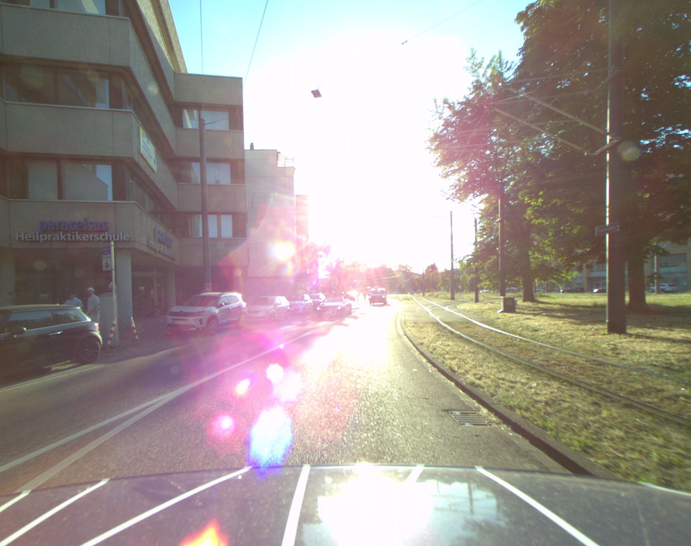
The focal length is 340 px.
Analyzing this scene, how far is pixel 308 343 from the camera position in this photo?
1087cm

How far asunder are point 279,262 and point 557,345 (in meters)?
32.3

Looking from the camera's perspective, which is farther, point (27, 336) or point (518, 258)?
point (518, 258)

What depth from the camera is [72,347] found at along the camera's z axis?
670cm

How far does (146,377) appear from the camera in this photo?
6502 millimetres

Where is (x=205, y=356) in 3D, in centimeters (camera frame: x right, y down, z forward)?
(-391, 229, 875)

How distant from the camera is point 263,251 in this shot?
38913 millimetres

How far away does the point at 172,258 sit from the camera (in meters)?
19.7

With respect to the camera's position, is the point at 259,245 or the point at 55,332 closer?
the point at 55,332

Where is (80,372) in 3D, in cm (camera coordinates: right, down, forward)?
(-611, 226, 689)

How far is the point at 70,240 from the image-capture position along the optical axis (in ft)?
41.9

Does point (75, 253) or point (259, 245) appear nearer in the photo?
point (75, 253)

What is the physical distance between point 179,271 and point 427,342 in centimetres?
2262

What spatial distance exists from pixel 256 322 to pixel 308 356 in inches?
417

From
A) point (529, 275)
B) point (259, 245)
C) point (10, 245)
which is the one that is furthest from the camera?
point (259, 245)

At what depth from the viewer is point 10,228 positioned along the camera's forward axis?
12.2 m

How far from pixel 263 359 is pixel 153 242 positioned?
11.5 meters

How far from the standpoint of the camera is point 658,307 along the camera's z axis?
56.2 feet

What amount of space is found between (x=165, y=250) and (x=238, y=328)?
7467 millimetres

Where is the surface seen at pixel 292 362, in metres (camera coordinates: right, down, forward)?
(-1.32, 2.16, 7.84)

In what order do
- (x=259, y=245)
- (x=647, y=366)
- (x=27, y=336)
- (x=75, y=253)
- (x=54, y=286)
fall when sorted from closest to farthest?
1. (x=27, y=336)
2. (x=647, y=366)
3. (x=75, y=253)
4. (x=54, y=286)
5. (x=259, y=245)

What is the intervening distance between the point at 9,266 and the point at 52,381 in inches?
417

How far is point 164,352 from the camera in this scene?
937 cm
